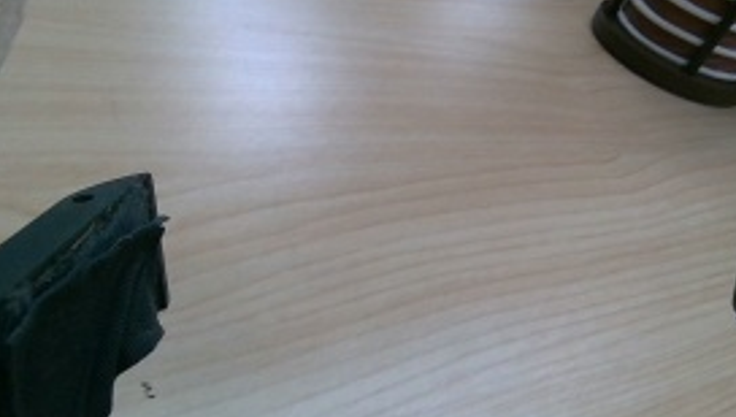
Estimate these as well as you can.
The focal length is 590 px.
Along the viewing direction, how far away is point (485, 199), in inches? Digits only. 8.5
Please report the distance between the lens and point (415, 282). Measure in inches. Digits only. 7.0
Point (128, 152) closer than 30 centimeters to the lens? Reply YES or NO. YES
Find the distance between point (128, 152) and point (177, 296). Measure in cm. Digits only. 5.7
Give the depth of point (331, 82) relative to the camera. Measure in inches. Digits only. 9.6
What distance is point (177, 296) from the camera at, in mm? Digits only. 155
